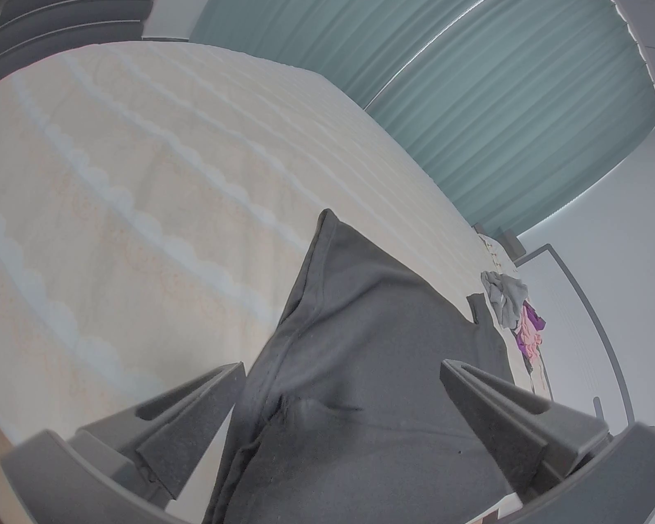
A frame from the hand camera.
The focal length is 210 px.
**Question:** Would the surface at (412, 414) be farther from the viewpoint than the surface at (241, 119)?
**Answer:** No

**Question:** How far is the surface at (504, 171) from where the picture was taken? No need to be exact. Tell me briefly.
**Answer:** The surface at (504, 171) is at a depth of 49 inches.

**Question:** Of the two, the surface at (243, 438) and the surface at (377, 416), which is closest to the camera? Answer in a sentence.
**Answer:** In the comparison between the surface at (243, 438) and the surface at (377, 416), the closer to the camera is the surface at (243, 438).

